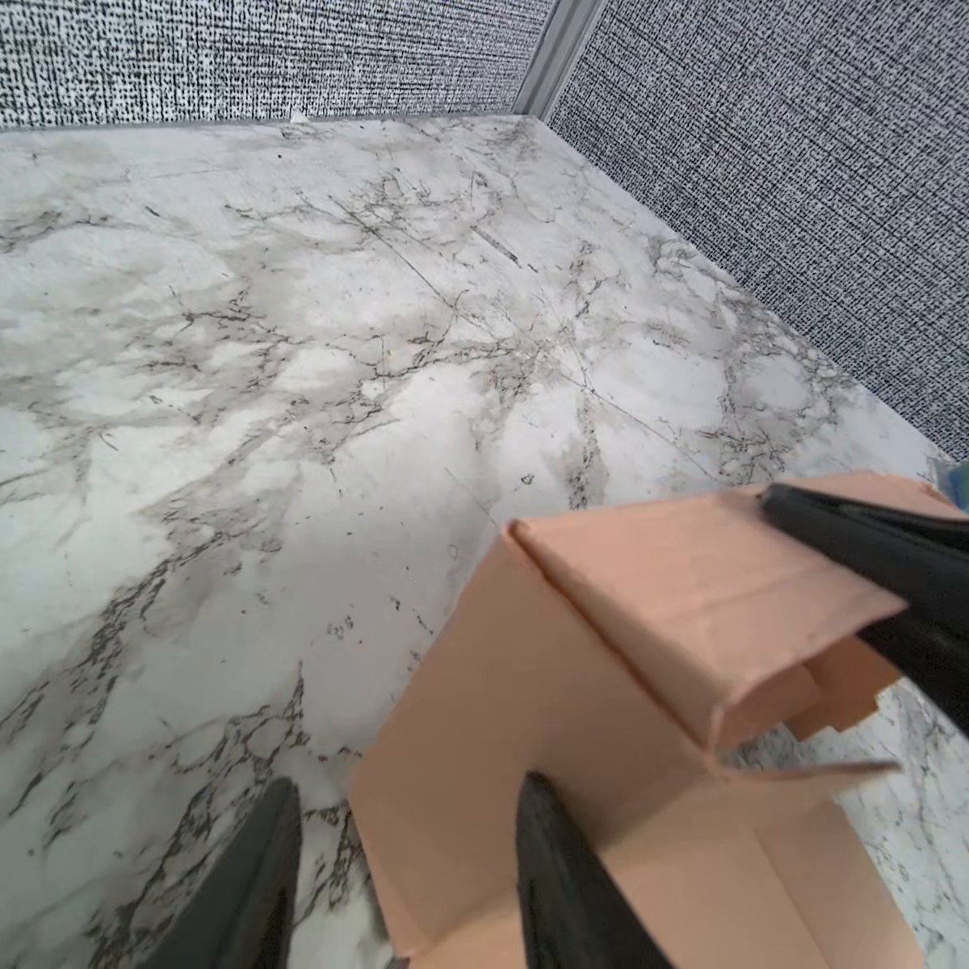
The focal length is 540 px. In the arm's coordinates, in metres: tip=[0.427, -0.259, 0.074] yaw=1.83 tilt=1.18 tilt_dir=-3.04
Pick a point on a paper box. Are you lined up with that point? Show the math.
Paper box: pixel (649, 631)
Going straight down, the gripper lands at: (310, 868)
Gap right in the picture ≈ 0.016 m
Gap up in the picture ≈ 0.011 m
Picture right, in the arm's axes = (cos(yaw), sin(yaw)) = (cos(1.83), sin(1.83)) = (-0.256, 0.967)
Picture up, in the arm's axes = (-sin(yaw), cos(yaw)) = (-0.967, -0.256)
Move = gap right * picture right + gap up * picture up = 0.016 * (-0.256, 0.967) + 0.011 * (-0.967, -0.256) = (-0.015, 0.013) m
Goal = tip + move = (0.427, -0.259) + (-0.015, 0.013) = (0.412, -0.246) m
Distance to move = sqrt((-0.015)^2 + 0.013^2) = 0.01985 m
Lined up (within 0.02 m)? 0.01985 < 0.02, so yes
